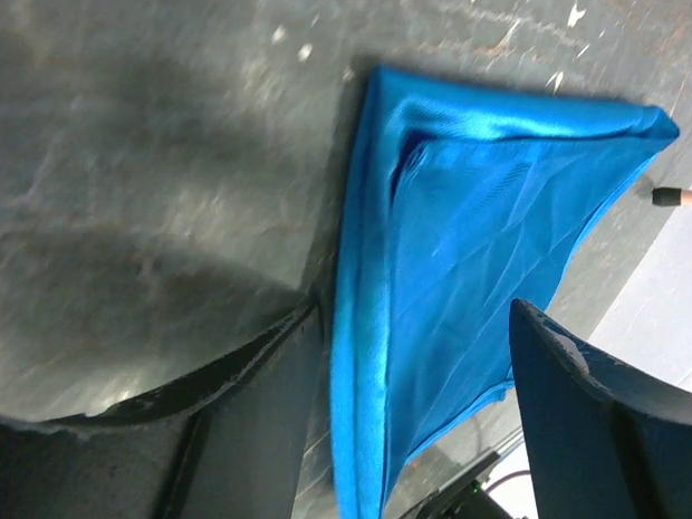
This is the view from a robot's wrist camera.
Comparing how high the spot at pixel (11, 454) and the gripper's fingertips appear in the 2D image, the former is lower.
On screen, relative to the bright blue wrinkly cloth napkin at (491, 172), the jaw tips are lower.
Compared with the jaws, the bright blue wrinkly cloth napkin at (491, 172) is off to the right.
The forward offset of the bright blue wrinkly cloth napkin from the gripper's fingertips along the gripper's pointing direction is 5.5 centimetres.
